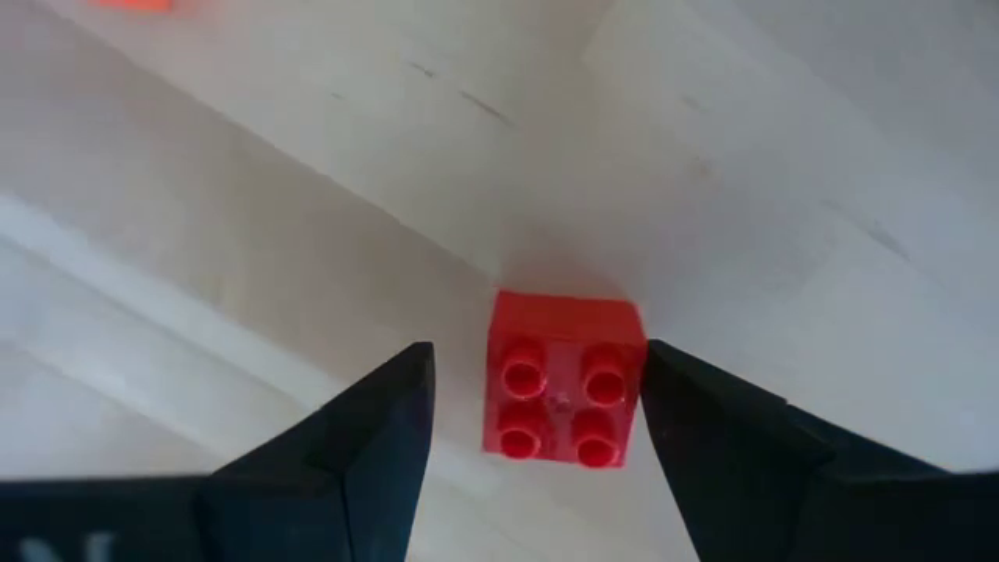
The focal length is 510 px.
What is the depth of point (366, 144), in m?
0.112
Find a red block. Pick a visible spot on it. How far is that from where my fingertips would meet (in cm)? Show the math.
Where the fingertips would meet: pixel (547, 364), depth ≈ 10.9 cm
Red block: pixel (567, 342), depth ≈ 10.0 cm
Ahead = object depth − fingertip depth = 10.0 − 10.9 = -0.9 cm
Right of the fingertips ≈ 0.3 cm
Down from the fingertips ≈ -0.6 cm
Straight-line distance = √(ahead² + right² + down²) = √((-0.9)² + 0.3² + (-0.6)²) = 1.1 cm
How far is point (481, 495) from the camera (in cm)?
14.7
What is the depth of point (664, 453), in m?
0.101
